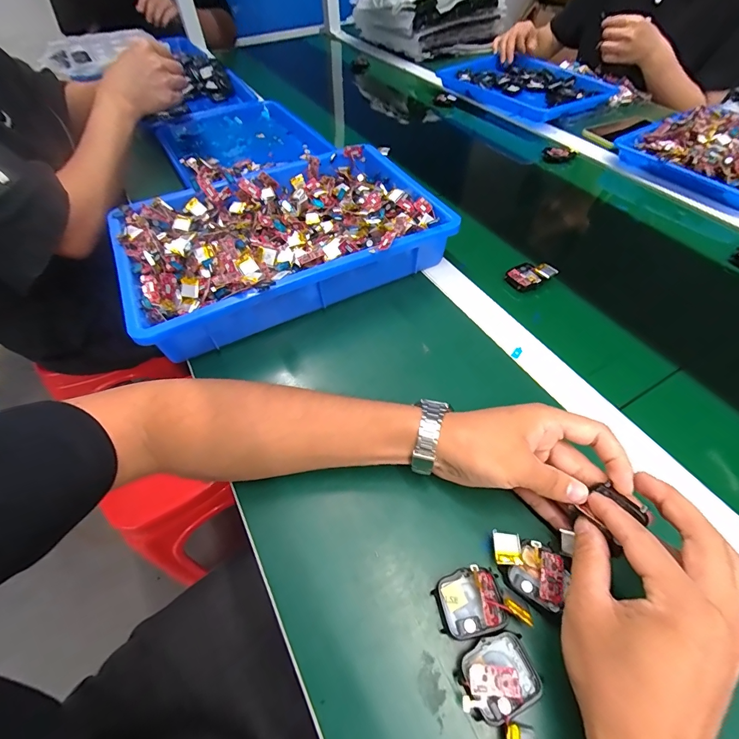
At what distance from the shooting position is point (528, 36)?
817mm

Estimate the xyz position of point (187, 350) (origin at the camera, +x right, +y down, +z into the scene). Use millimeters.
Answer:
(-186, -20, 375)

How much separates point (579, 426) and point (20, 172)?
68.9 centimetres

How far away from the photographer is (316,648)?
25.1cm

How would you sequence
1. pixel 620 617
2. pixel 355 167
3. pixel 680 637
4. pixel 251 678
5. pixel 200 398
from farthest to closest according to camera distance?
pixel 355 167 > pixel 251 678 > pixel 200 398 > pixel 620 617 > pixel 680 637

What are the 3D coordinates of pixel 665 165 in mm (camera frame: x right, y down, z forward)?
(460, -318, 572)

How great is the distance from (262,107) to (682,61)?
884 millimetres

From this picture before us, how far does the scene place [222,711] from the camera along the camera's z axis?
408 mm

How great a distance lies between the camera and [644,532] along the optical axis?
21.2 centimetres

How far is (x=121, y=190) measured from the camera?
604 millimetres

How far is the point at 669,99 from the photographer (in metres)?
0.80

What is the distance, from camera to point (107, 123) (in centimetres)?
51.3

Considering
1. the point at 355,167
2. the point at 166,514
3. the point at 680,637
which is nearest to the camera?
the point at 680,637

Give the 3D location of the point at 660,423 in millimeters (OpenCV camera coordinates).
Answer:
(565, 106, 714)

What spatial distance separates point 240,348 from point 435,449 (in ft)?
0.81

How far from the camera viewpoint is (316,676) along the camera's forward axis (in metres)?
0.24

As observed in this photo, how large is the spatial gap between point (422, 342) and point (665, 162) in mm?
525

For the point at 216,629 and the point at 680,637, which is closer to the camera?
the point at 680,637

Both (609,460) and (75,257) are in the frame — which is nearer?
(609,460)

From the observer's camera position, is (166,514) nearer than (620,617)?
No

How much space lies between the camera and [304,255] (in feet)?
1.34

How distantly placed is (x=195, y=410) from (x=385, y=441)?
0.14 metres

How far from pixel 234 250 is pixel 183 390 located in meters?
0.20
